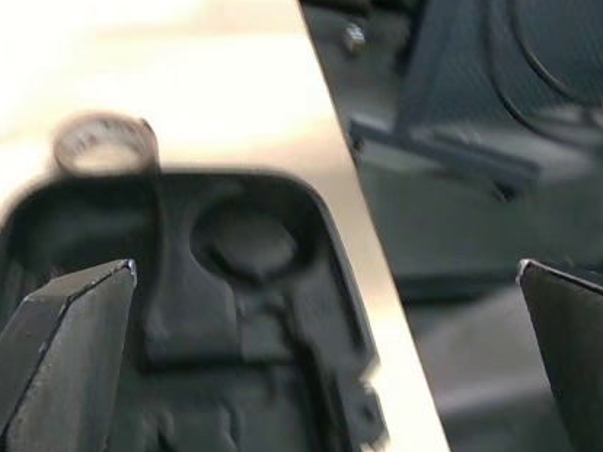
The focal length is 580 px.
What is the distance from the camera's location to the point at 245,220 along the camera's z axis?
260mm

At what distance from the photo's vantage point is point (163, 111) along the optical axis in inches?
12.78

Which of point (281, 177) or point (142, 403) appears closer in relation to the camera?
point (142, 403)

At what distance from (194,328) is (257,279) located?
0.037m

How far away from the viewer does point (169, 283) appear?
228mm

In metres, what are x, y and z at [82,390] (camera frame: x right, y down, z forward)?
(-0.030, 0.022, 0.076)

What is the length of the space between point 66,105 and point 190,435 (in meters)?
0.202

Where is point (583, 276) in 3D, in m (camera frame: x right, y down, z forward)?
(0.043, 0.008, 0.089)

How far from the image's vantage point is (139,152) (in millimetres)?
295

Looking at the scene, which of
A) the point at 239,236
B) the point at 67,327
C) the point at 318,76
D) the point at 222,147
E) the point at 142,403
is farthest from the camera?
the point at 318,76

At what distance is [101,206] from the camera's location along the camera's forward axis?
0.845 ft

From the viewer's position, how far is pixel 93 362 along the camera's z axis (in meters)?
0.081

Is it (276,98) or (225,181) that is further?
(276,98)

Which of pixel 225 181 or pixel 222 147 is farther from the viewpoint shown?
pixel 222 147

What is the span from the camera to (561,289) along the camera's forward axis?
0.304ft

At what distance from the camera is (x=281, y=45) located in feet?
1.298

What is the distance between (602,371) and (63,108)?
295 mm

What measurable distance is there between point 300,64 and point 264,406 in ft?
0.796

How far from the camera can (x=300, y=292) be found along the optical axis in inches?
9.15

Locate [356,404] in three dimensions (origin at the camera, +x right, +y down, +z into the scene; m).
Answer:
(0.019, 0.062, 0.197)

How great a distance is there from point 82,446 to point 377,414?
13.7 cm

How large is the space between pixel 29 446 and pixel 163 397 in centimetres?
15.2

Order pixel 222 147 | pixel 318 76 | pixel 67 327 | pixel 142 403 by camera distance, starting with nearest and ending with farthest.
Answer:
pixel 67 327 → pixel 142 403 → pixel 222 147 → pixel 318 76
